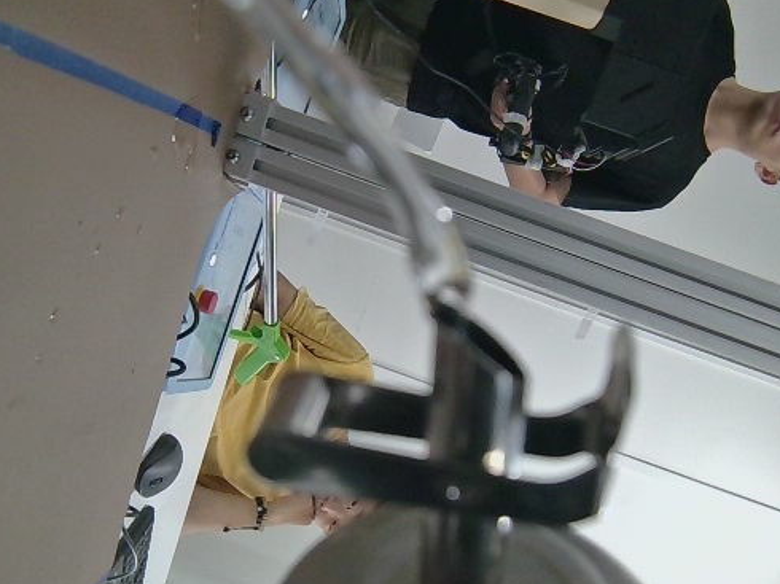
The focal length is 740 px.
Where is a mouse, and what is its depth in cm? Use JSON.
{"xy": [163, 460], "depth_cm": 103.5}
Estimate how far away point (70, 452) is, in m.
0.489
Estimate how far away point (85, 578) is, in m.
0.613
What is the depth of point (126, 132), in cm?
40.6
